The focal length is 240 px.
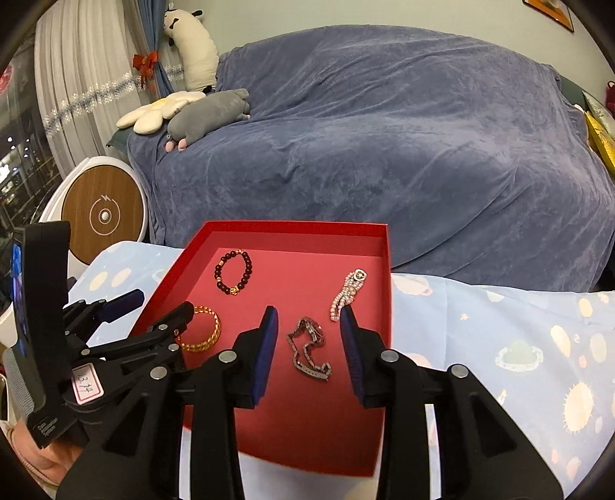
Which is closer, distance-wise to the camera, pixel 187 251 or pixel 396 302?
pixel 396 302

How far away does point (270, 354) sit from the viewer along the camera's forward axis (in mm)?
91

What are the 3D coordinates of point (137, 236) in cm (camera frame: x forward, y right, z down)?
(92.2, -81.8, -6.3)

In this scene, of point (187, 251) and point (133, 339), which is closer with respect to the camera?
point (133, 339)

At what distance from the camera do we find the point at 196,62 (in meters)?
1.091

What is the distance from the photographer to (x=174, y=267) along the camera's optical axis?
0.819 ft

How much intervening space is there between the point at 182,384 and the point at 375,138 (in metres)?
0.696

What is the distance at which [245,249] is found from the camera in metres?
0.323

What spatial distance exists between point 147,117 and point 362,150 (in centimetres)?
102.1

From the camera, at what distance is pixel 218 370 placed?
0.222ft

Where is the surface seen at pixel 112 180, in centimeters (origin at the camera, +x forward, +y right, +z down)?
(73.9, -85.3, -30.2)

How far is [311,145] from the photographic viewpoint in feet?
2.158

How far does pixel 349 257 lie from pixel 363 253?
0.056 ft

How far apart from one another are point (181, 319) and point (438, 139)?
2.401ft

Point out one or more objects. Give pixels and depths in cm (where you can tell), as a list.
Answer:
- cloth [518,346]
- red tray [386,269]: 22.0 cm
- gold open bangle [202,328]
- dark bead bracelet [233,271]
- silver metal watch [309,348]: 20.4 cm
- pearl bracelet [346,294]

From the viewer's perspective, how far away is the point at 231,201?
81.5cm

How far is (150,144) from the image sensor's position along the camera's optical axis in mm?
852

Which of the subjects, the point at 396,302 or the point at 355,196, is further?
the point at 355,196
